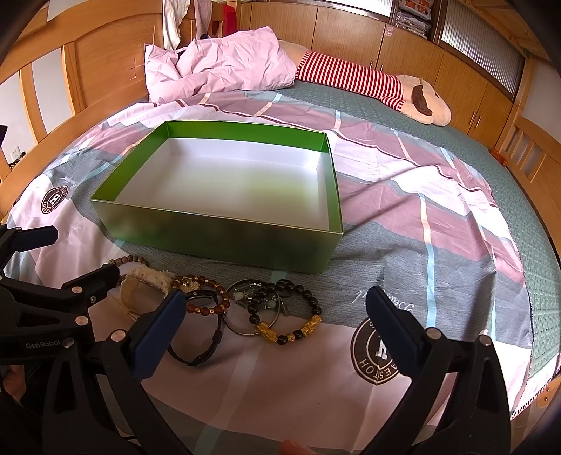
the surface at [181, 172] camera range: 0.326 meters
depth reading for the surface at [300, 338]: 0.185 meters
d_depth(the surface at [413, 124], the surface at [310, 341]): 0.501 meters
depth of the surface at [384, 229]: 0.280 meters
